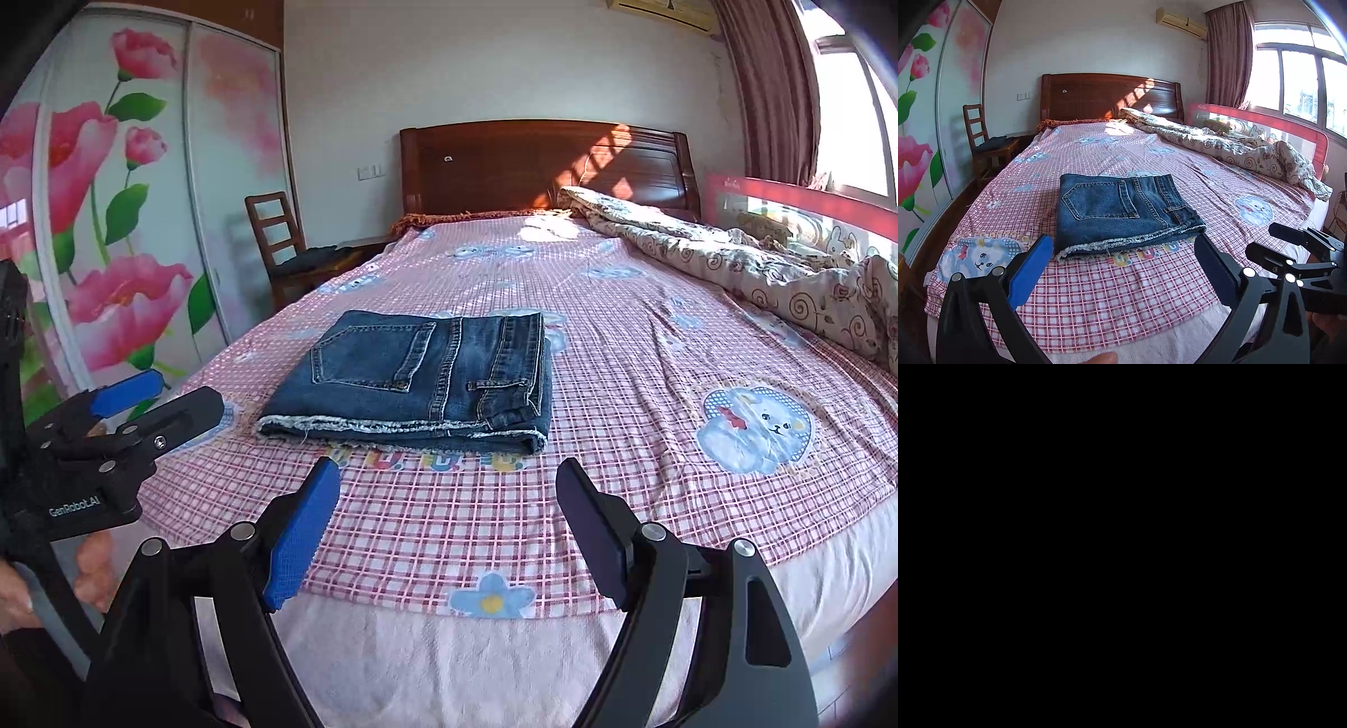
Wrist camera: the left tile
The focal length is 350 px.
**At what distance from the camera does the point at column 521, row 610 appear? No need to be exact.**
16 centimetres

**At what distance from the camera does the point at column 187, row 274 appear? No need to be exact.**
116 centimetres

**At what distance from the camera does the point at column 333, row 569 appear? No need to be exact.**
19 centimetres

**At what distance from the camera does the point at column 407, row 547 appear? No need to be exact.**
20 centimetres

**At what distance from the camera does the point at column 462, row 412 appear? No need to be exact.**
29 centimetres

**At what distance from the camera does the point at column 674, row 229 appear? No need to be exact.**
89 centimetres

